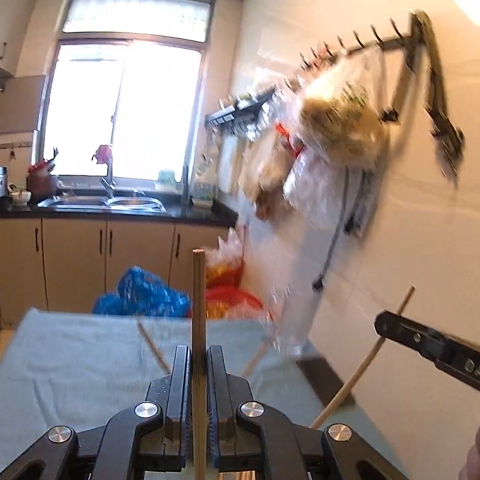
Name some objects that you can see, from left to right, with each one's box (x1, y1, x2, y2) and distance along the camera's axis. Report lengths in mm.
metal kitchen sink: [37, 195, 166, 213], 1528 mm
blue plastic bag: [92, 266, 191, 317], 1005 mm
clear plastic bag: [205, 228, 244, 288], 1362 mm
clear plastic bag: [283, 148, 345, 230], 740 mm
clear plastic bag: [296, 46, 386, 168], 500 mm

